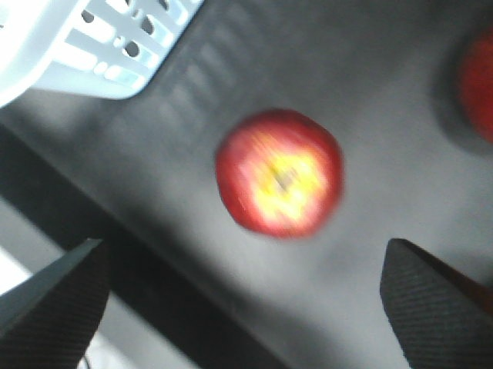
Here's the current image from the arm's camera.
Operator: how far to the basket at pixel 93,48 from gripper tips in each direction
(in inches)
Robot: Left by 2.9 inches, up by 2.4 inches, forward by 3.7 inches
